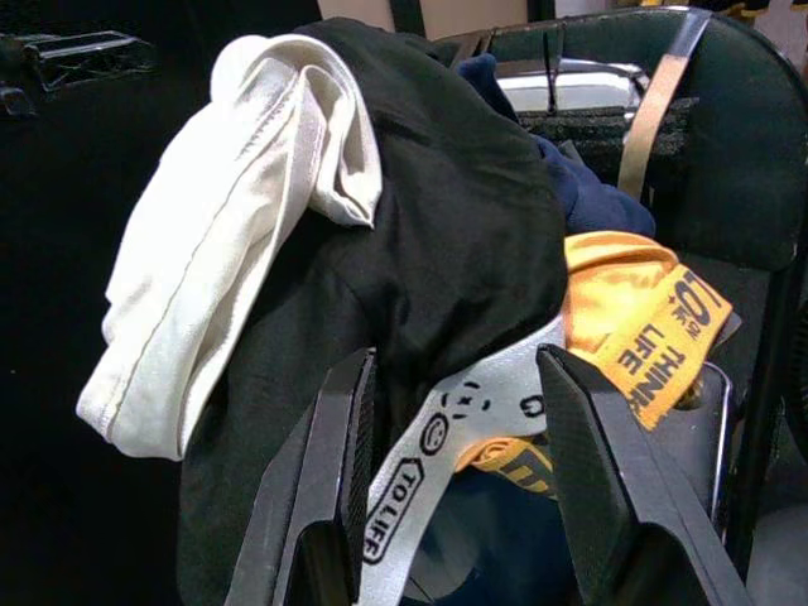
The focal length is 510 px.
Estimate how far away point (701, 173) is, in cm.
38.7
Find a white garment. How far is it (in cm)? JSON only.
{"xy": [215, 277], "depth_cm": 16.1}
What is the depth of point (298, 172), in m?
0.166
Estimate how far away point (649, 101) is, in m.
0.343
